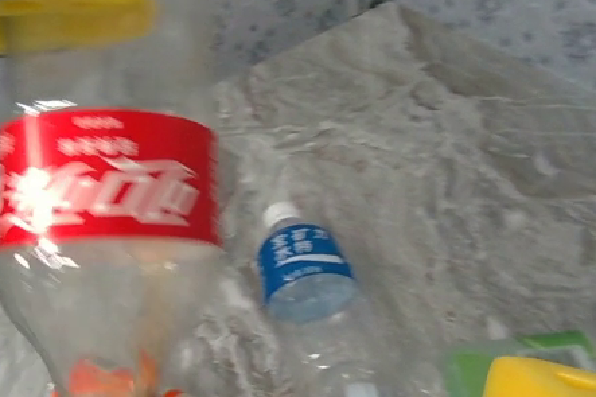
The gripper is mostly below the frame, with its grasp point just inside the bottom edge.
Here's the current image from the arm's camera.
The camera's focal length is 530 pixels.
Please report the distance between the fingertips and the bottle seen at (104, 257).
41 millimeters

